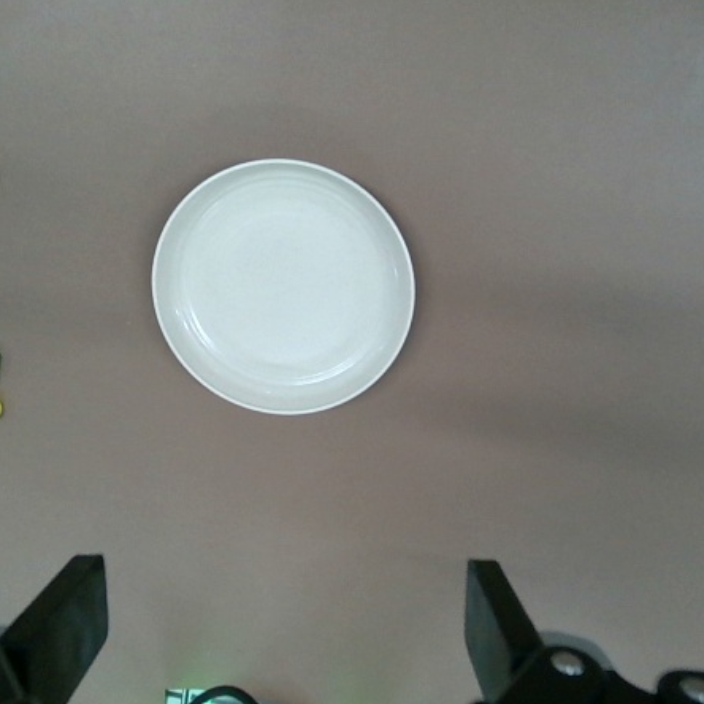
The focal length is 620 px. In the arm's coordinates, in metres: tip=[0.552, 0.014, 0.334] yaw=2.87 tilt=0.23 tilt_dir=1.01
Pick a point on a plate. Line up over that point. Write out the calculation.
Plate: pixel (284, 292)
Going straight down, the gripper lands at: (342, 285)
Error right in the picture ≈ -0.045 m
Error up in the picture ≈ -0.005 m
Picture right, in the arm's axes = (cos(yaw), sin(yaw)) = (cos(2.87), sin(2.87)) = (-0.963, 0.268)
Picture up, in the arm's axes = (-sin(yaw), cos(yaw)) = (-0.268, -0.963)
Move = error right * picture right + error up * picture up = -0.045 * (-0.963, 0.268) + (-0.005) * (-0.268, -0.963) = (0.045, -0.007) m
New position = tip + move = (0.552, 0.014) + (0.045, -0.007) = (0.597, 0.007) m
Distance to move = sqrt(0.045^2 + (-0.007)^2) = 0.046 m
Already lined up (within 0.02 m)? 0.046 >= 0.02, so no
